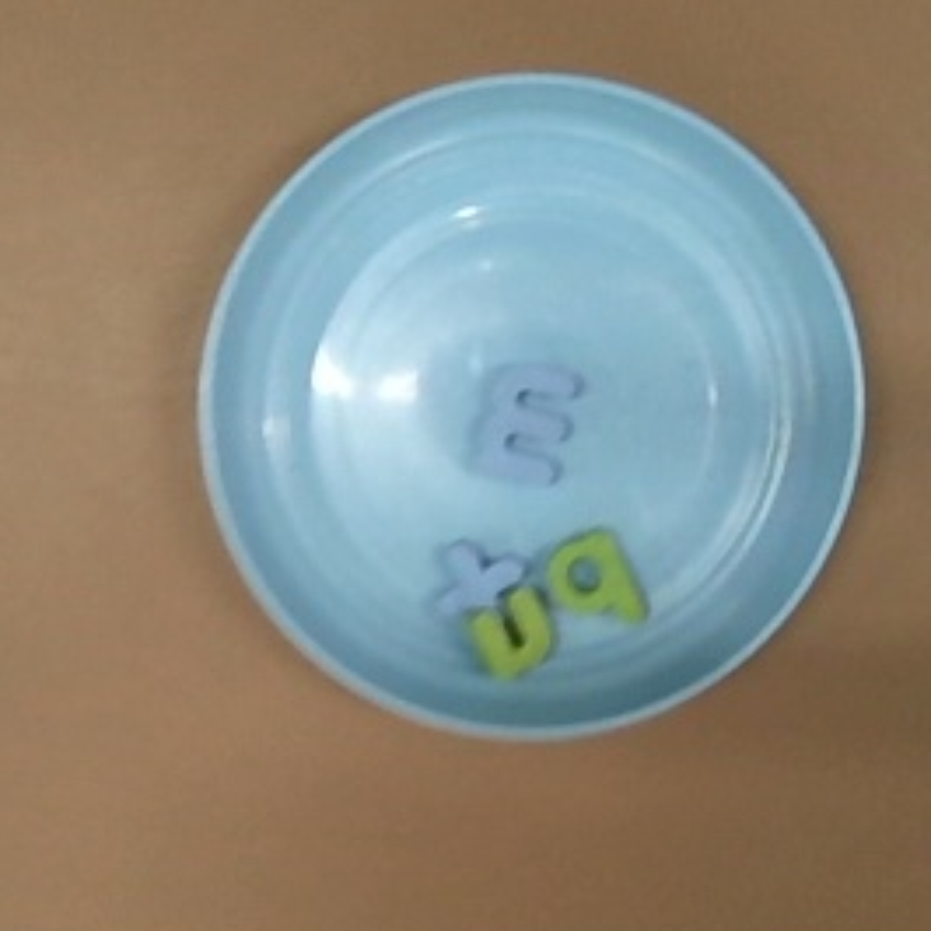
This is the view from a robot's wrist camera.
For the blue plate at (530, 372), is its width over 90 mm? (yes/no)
yes

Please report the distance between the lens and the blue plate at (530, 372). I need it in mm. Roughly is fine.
around 423 mm

